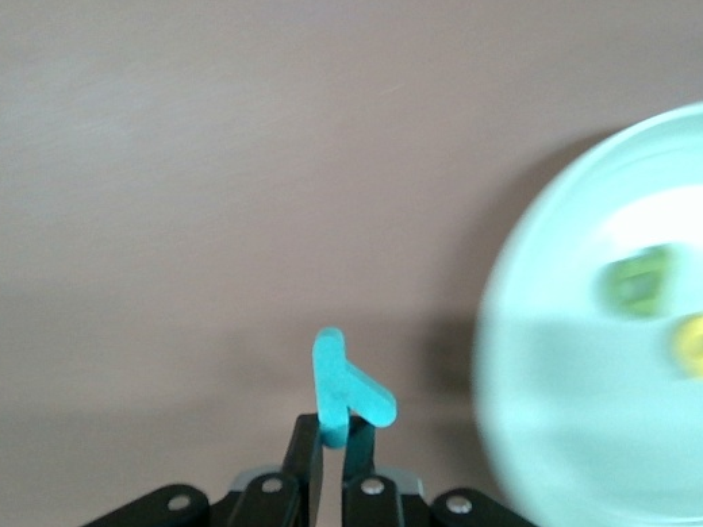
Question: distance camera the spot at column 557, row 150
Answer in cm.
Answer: Around 21.4 cm.

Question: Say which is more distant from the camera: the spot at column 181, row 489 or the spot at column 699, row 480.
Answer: The spot at column 699, row 480.

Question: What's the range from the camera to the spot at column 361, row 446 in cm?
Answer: Around 14.0 cm.

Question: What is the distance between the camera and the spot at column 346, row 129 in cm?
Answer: Around 21.1 cm.

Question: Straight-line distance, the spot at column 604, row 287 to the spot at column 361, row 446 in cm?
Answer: Around 13.4 cm.

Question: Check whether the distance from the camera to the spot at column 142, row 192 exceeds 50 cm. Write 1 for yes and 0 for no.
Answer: 0

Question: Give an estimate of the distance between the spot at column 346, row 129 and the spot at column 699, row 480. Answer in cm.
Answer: Around 21.5 cm.

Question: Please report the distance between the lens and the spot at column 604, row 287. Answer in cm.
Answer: Around 21.5 cm.

